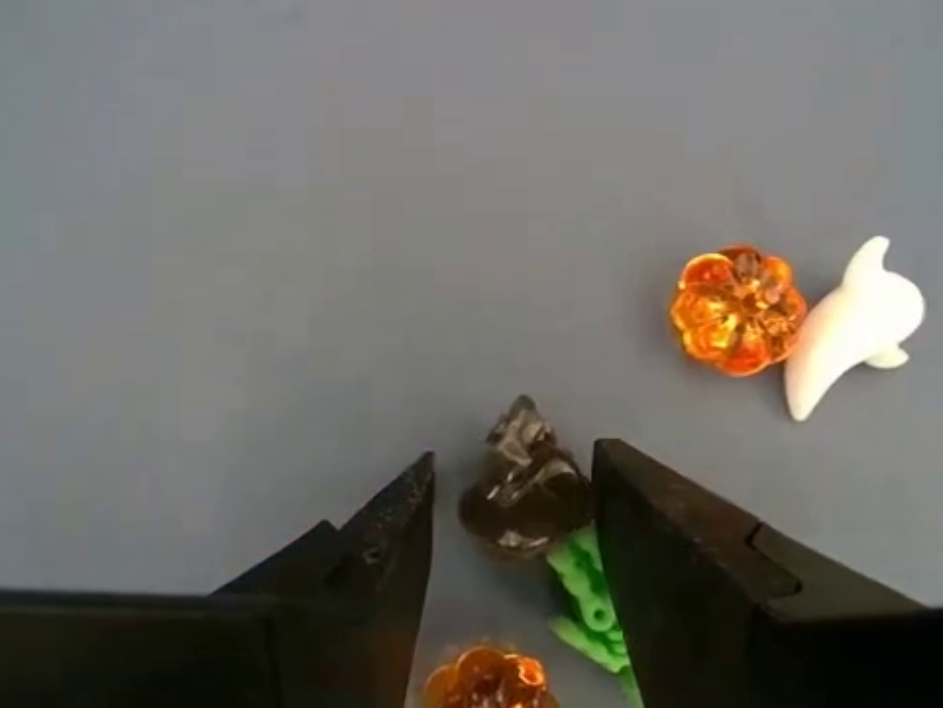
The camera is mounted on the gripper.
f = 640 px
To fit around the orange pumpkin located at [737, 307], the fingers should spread 2.3 cm.
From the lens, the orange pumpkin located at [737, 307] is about 11.5 cm away.
